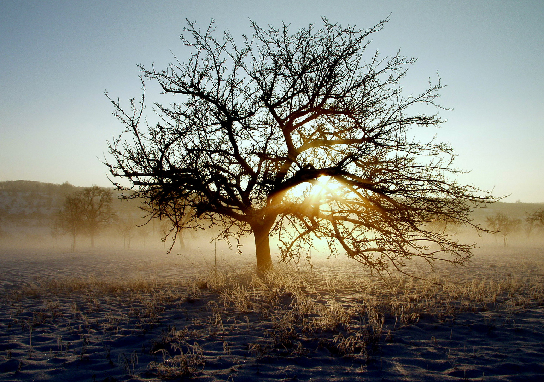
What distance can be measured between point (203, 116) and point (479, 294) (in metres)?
7.83

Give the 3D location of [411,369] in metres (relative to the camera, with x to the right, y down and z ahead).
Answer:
(1.58, 2.02, 3.05)

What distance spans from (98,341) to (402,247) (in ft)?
18.7

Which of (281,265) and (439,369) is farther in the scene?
(281,265)

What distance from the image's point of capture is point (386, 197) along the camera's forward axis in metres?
5.61

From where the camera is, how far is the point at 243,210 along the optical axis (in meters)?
6.97

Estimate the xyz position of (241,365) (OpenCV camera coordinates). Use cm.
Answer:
(-35, 202, 311)

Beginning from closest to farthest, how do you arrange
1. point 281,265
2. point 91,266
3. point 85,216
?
1. point 281,265
2. point 91,266
3. point 85,216

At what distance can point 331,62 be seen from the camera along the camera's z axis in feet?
22.7

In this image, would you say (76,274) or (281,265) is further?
(76,274)

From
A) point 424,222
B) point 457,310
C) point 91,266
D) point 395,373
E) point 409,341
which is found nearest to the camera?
point 395,373

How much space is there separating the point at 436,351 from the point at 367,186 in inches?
113

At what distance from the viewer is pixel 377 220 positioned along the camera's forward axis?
6199 mm

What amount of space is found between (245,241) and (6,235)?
172 feet

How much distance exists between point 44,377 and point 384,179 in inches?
232

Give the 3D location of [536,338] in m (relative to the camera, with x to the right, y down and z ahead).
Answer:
(3.90, 2.18, 3.98)

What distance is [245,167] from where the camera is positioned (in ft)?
25.3

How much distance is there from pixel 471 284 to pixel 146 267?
14551mm

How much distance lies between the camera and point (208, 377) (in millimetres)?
2857

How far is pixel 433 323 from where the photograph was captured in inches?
181

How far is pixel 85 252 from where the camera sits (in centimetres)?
2942

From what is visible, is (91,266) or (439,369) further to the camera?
(91,266)

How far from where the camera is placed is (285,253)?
703cm
